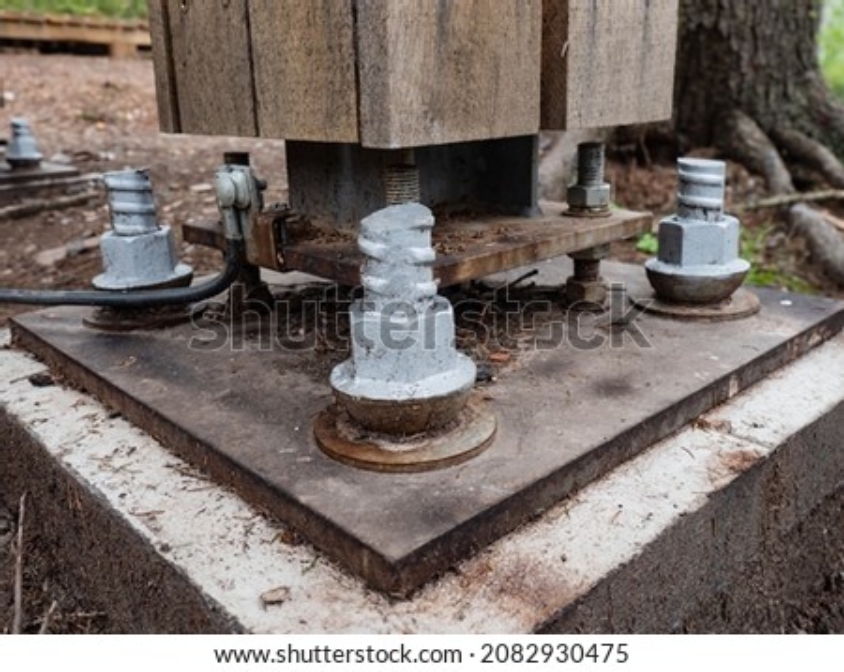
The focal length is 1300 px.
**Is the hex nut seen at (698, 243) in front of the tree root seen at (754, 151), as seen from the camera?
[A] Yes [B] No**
[A]

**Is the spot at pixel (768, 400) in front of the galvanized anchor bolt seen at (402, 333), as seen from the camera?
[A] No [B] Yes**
[A]

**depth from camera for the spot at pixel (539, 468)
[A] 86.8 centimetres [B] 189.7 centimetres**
[A]

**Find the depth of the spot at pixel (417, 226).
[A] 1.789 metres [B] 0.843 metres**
[B]

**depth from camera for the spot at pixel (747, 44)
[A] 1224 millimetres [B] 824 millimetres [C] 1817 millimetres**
[C]

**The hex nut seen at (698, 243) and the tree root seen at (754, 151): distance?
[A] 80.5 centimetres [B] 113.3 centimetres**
[A]

